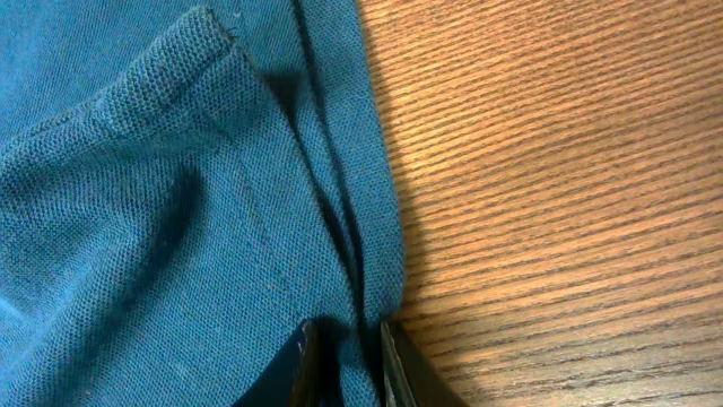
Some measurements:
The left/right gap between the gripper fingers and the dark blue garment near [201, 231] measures 0.047 m left.
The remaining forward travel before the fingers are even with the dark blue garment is 0.023 m.
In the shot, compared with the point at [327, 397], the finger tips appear higher.
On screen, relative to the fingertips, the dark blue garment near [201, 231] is higher.
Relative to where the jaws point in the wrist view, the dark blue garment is 0.018 m up.
